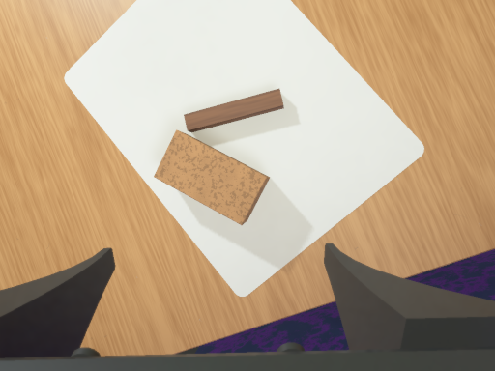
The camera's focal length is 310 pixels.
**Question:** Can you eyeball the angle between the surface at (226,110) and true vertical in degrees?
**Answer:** 90

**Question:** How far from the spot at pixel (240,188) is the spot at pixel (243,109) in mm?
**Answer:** 100

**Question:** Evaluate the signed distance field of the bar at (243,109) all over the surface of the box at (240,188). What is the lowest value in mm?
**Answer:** 4

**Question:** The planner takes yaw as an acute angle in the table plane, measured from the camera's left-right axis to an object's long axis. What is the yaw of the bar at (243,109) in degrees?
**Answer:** 13

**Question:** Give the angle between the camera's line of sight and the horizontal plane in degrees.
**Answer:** 81

